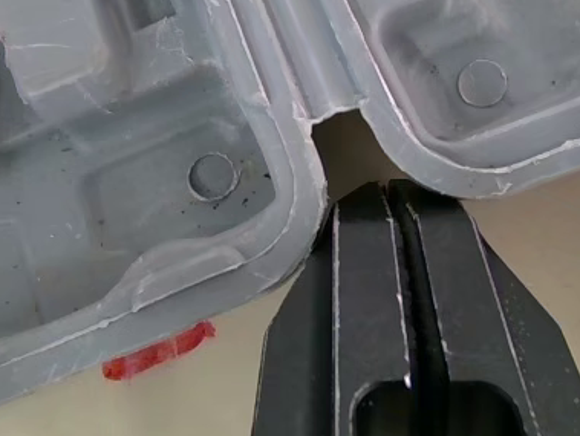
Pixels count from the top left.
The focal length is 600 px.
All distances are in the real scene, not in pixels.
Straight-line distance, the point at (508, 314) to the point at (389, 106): 3.2 centimeters.
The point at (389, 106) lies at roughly 8.0 centimeters from the camera.
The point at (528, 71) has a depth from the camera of 9.3 centimeters.
